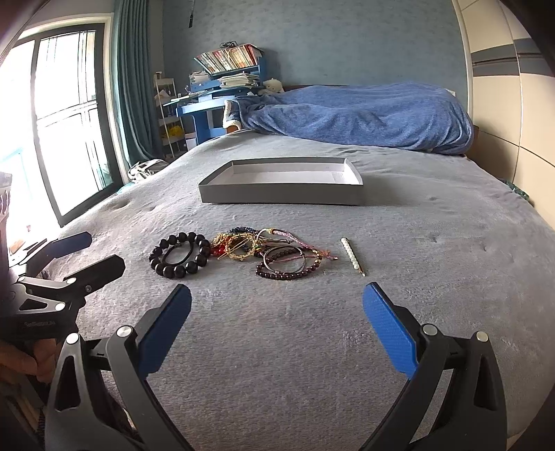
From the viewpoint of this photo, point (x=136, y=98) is 1.47 meters away.
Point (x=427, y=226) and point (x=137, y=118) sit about 2.30 meters from each other.
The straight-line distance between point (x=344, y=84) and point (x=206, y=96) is 1.16 meters.
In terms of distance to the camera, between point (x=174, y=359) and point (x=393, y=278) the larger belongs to point (x=393, y=278).
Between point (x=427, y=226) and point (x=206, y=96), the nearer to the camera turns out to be point (x=427, y=226).
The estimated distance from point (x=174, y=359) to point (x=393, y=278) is 0.22 meters.
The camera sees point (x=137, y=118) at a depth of 1.57 meters.
